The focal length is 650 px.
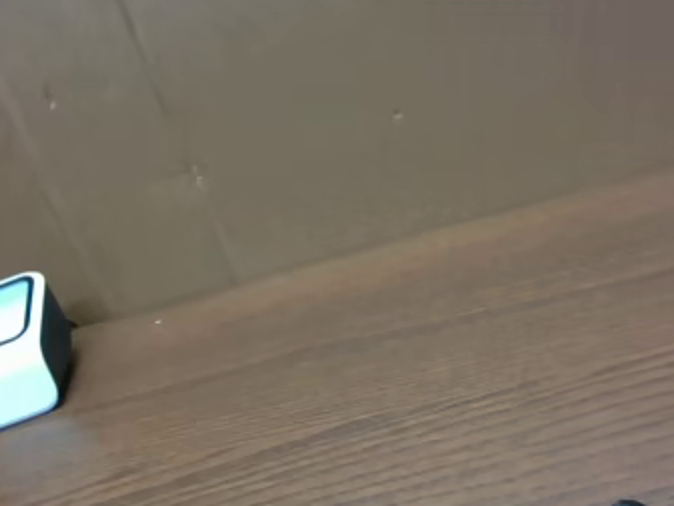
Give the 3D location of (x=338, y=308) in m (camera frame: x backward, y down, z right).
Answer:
(-0.550, 0.047, 0.000)

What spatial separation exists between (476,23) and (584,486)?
387 mm

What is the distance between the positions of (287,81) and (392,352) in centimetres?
26.2

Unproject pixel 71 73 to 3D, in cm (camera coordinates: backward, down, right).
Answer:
(-57.6, -16.1, -23.9)

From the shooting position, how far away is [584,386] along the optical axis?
1.232ft

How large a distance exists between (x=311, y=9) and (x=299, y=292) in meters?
0.244

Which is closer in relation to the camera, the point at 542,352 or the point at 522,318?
the point at 542,352

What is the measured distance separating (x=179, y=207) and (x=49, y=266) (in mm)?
161

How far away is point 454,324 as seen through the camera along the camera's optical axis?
0.475 m

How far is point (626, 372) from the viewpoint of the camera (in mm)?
377

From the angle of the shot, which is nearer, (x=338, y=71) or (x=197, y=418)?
(x=197, y=418)

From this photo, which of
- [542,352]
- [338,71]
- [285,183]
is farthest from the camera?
[285,183]

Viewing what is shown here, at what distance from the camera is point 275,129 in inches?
23.52

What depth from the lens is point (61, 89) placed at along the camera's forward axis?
0.583 meters

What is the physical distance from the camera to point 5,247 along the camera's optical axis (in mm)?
653

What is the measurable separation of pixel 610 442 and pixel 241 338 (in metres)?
0.311

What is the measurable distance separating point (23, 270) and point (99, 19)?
0.902ft

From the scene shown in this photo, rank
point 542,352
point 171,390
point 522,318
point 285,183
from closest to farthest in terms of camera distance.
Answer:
point 542,352
point 522,318
point 171,390
point 285,183

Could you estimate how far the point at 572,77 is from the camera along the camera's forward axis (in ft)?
1.888

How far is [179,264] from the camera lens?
0.657 m

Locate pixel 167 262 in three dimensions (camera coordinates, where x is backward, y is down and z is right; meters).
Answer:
(-0.656, 0.009, -0.174)

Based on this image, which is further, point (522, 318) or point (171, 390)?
point (171, 390)

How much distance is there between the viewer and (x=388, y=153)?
1.987ft
